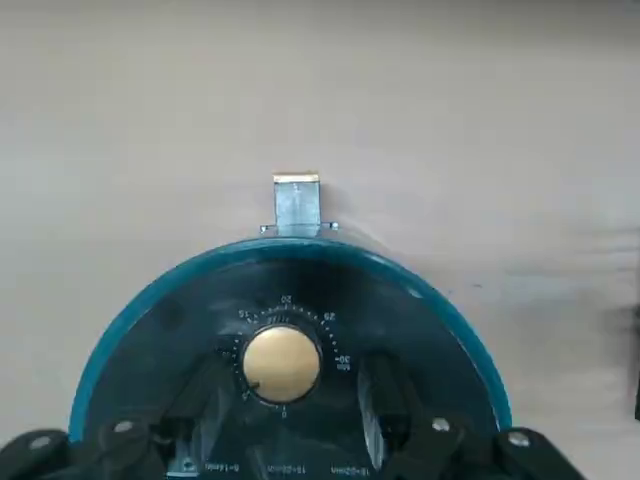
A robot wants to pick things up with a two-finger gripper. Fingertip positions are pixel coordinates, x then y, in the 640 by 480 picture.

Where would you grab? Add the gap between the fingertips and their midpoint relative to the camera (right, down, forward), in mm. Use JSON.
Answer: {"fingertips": [[226, 328], [345, 378]], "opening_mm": 57, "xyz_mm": [-16, 48, 169]}

